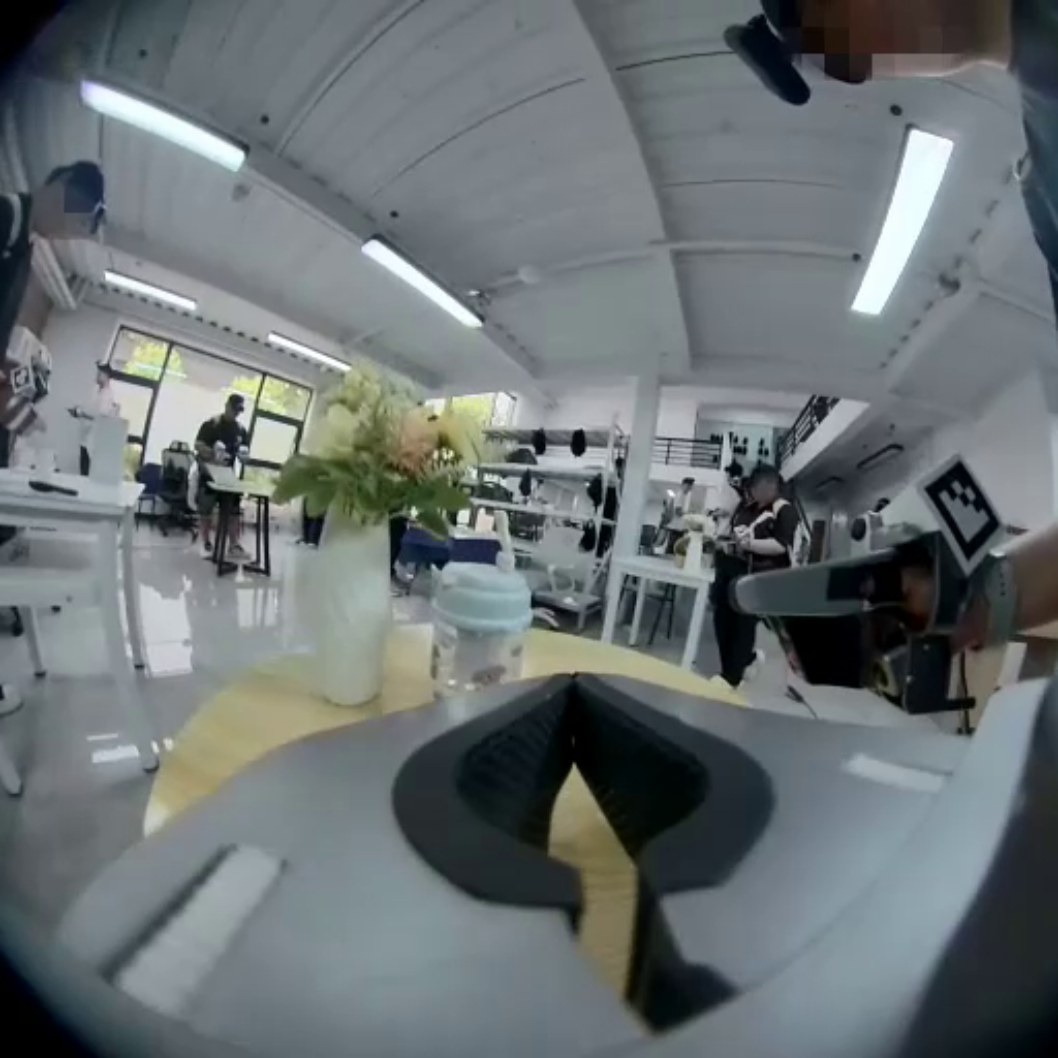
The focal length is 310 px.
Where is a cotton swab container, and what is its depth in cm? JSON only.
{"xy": [472, 658], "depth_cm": 25.8}
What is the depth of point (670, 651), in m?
2.59
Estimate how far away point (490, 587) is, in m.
0.27
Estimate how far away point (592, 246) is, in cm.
184.9
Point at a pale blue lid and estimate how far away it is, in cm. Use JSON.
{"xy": [482, 602], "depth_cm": 26.1}
